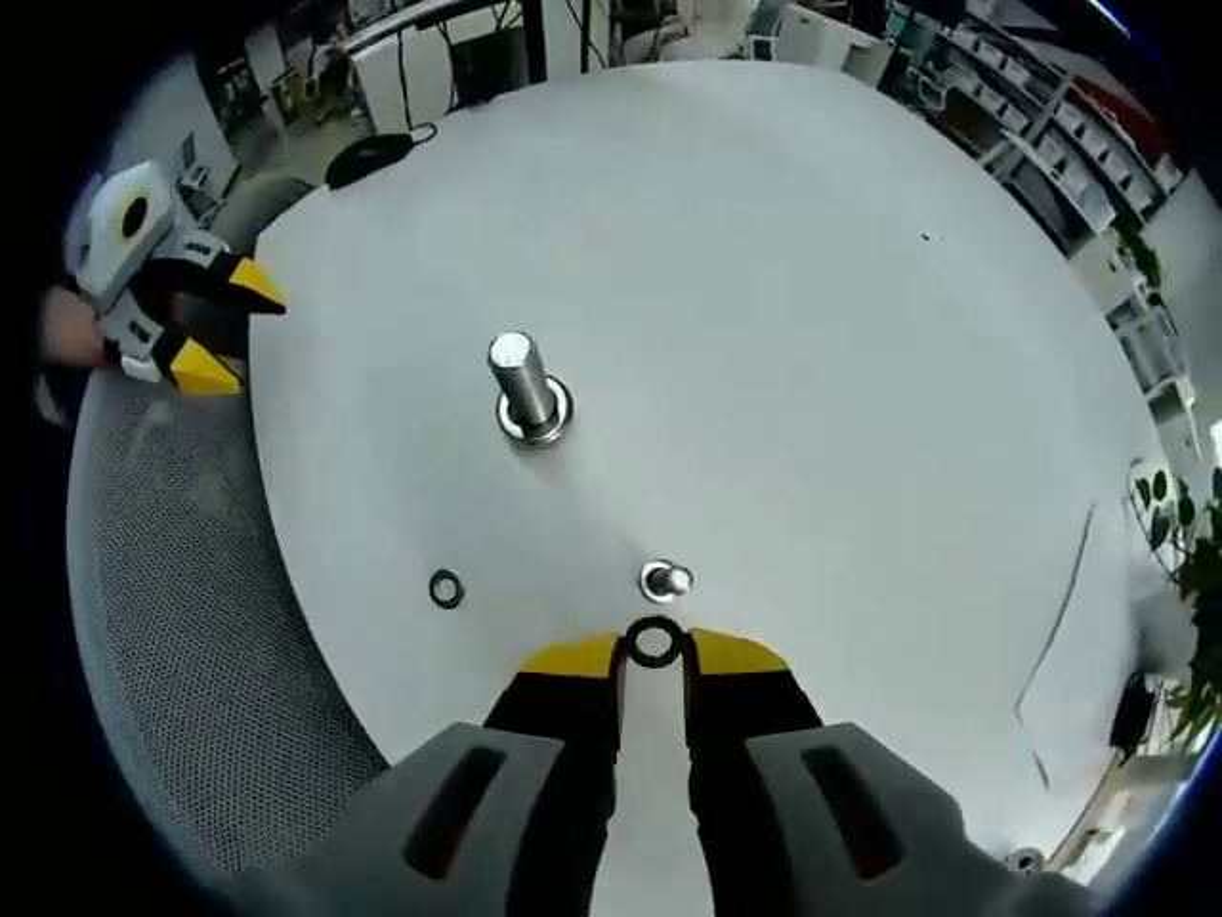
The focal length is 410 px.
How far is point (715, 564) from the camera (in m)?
0.187
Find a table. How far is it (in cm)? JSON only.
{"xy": [804, 306], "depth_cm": 24.1}
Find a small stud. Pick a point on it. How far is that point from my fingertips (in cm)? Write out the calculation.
Where the fingertips would meet: at (670, 622), depth ≈ 12.8 cm
Small stud: at (665, 577), depth ≈ 18.2 cm
Forward = object depth - fingertip depth = 18.2 - 12.8 = 5.4 cm
Right of the fingertips ≈ 0.2 cm
Down from the fingertips ≈ 0.1 cm
Straight-line distance = sqrt(forward^2 + right^2 + down^2) = sqrt(5.4^2 + 0.2^2 + 0.1^2) = 5.4 cm
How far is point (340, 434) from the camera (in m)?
0.197
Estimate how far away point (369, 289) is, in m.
0.232
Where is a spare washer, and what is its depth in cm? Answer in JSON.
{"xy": [445, 587], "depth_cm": 17.6}
